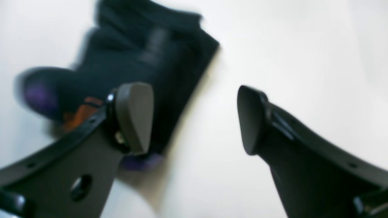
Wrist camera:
Q1. How far is the spot at pixel (292, 205) from me, looking through this camera? Use a full sentence.
A1. The scene depth at the spot at pixel (292, 205) is 6.8 cm.

Q2. what is distance of the spot at pixel (334, 43) to the camera
Use a full sentence.
A2. The scene depth at the spot at pixel (334, 43) is 24.1 cm.

Q3. How far does the camera sit from the spot at pixel (205, 139)? Use a full sentence.
A3. The distance between the lens and the spot at pixel (205, 139) is 20.7 cm.

Q4. From where the camera is, is the spot at pixel (130, 114) the more distant one compared to the spot at pixel (157, 205)? Yes or no?
A4. No.

